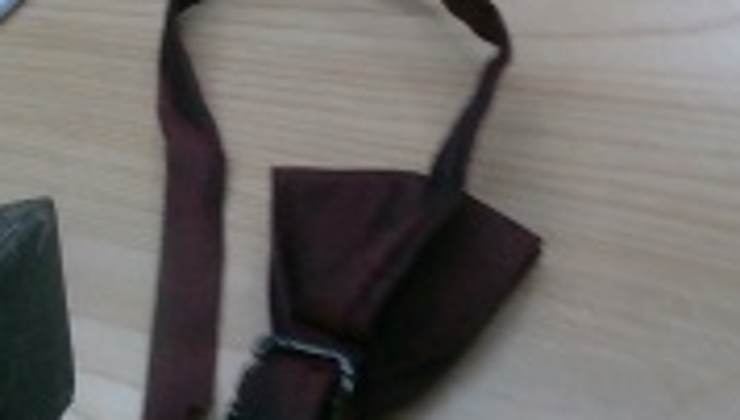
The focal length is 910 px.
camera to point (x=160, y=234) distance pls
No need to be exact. About 8 in
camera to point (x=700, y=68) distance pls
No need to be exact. About 8 in
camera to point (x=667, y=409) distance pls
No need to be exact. About 7 in
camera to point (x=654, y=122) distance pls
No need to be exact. About 8 in
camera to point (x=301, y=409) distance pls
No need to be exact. About 6 in
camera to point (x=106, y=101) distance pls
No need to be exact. About 9 in
